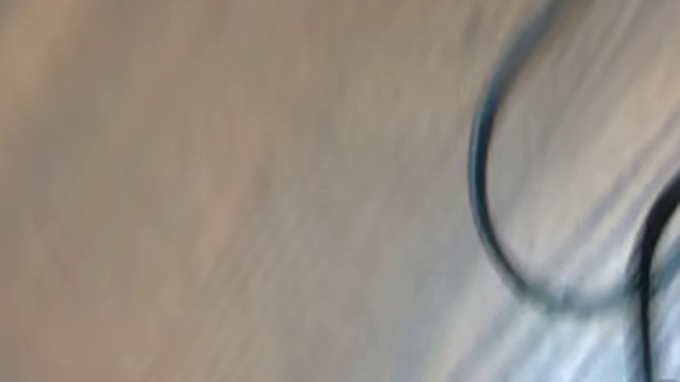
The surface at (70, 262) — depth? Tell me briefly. Maybe 43.2 centimetres.
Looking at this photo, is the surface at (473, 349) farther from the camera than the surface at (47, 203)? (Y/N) N
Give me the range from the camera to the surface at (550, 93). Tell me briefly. Estimated at 30.7 centimetres.
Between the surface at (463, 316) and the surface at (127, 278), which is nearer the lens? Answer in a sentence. The closer one is the surface at (463, 316).
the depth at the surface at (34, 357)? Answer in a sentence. The camera is 43.4 centimetres from the surface at (34, 357).
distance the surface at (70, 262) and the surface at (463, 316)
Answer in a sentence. It comes to 22.0 centimetres.
